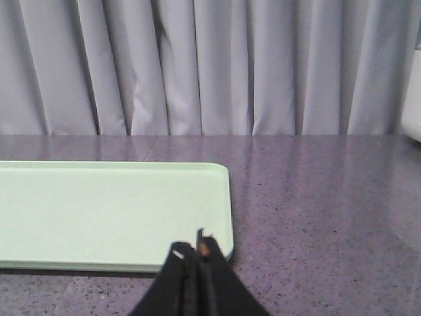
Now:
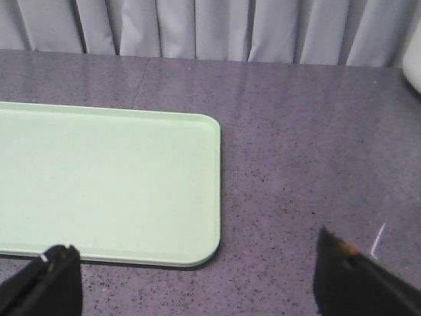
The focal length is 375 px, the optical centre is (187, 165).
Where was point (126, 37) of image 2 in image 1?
[137, 117]
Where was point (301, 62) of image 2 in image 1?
[303, 134]
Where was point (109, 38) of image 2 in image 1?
[121, 120]
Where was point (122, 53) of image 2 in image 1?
[133, 133]
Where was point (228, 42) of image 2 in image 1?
[231, 118]
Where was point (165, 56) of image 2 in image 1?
[173, 133]
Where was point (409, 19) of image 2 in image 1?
[399, 87]
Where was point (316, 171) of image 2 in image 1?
[332, 201]
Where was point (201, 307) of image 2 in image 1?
hidden
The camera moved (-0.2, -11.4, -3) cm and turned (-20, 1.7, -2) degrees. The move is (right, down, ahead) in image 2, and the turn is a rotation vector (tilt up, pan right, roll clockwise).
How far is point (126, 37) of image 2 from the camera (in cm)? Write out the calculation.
In image 1: (137, 117)
Lens distortion: small
Corrected for the turn = (137, 117) rotated by (20, -1.7, 2) degrees = (123, -31)
Parallax in y = -31 − 37 = -68 px
Pixels from centre = -31 − 165 = -196 px
Depth = (focal length × move down − pixels from centre × move ahead) / parallax = (375 × (-11.4) − (-196) × (-3)) / (-68) = (-4275 − 588) / (-68) = -4863 / (-68) = 71.5 cm
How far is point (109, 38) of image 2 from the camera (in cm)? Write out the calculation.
In image 1: (121, 120)
Lens distortion: small
Corrected for the turn = (121, 120) rotated by (20, -1.7, 2) degrees = (105, -28)
Parallax in y = -28 − 38 = -66 px
Pixels from centre = -28 − 165 = -193 px
Depth = (focal length × move down − pixels from centre × move ahead) / parallax = (375 × (-11.4) − (-193) × (-3)) / (-66) = (-4275 − 579) / (-66) = -4854 / (-66) = 73.5 cm
